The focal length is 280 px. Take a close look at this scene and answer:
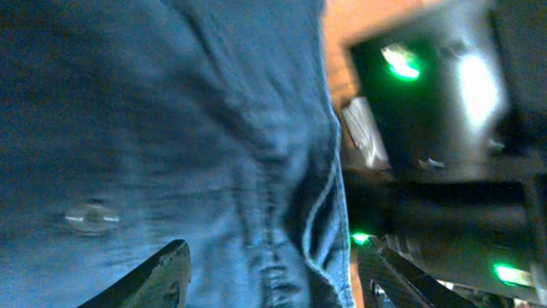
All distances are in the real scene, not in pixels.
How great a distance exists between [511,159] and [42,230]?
23.0cm

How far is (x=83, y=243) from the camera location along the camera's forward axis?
178mm

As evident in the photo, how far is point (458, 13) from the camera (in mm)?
73

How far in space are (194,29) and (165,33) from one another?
0.026m

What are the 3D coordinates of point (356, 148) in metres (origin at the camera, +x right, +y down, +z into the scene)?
(0.120, -0.007, 0.402)

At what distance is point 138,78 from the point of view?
0.696ft

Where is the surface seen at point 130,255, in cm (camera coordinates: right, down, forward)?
(-10.0, 7.2, 19.6)

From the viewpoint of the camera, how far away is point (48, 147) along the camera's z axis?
0.574 ft

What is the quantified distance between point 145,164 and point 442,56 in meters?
0.201

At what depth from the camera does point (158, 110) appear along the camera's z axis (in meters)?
0.222

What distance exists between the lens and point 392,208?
5.18 inches

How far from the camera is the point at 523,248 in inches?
3.76

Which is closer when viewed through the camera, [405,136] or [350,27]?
[405,136]

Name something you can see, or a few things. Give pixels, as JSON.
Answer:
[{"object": "blue cloth", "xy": [196, 146]}]

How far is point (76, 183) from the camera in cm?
18.3

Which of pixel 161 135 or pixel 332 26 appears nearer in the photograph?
pixel 161 135

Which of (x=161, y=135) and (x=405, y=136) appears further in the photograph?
(x=161, y=135)

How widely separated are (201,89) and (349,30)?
0.911 ft
